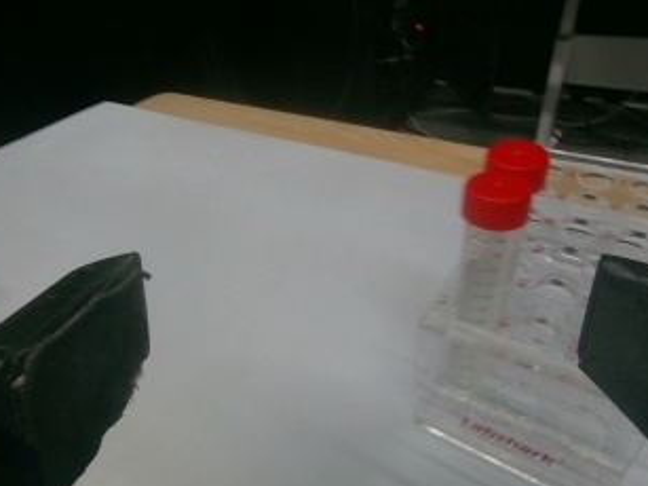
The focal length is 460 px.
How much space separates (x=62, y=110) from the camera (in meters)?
1.12

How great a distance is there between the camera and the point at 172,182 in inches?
16.88

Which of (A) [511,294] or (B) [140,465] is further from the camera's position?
(B) [140,465]

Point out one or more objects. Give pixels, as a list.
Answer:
- clear plastic grid rack (543, 415)

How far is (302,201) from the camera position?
381 mm

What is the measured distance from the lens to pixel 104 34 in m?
1.20

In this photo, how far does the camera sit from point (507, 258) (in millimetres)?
151

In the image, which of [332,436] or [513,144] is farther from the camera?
[332,436]

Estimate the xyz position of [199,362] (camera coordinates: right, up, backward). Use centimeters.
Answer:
(-7.1, -6.8, -25.9)

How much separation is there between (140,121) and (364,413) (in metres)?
0.47

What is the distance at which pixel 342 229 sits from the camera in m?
0.35

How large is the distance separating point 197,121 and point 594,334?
1.716 feet

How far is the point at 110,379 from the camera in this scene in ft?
0.24

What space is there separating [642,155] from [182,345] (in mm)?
1761

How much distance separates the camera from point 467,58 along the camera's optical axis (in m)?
1.71

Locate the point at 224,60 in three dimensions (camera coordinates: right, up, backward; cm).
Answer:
(-34.6, 63.8, -159.8)

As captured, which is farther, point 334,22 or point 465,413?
point 334,22

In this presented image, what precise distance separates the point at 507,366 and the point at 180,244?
0.851 feet
